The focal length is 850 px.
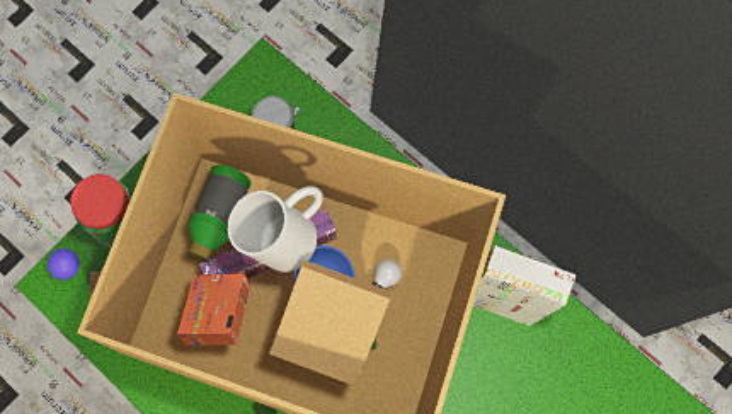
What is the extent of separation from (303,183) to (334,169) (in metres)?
0.108

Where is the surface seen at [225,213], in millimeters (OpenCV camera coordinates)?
(-184, 9, 1101)

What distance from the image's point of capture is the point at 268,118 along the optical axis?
3.539 ft

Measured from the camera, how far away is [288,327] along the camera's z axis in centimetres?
99.2

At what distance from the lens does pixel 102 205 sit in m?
1.048

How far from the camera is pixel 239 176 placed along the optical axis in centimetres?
112.4

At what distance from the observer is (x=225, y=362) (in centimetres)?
112.2

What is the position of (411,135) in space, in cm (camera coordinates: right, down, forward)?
(10.7, -17.4, 211.8)

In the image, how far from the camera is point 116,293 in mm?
989

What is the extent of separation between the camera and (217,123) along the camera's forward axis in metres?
1.031

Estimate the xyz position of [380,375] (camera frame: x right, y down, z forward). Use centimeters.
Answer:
(1.8, 22.2, 112.8)

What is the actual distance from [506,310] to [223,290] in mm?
365

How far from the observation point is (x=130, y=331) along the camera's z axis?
1.101 meters

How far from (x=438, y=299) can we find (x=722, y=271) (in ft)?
2.150

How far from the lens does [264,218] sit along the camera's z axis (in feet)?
3.368
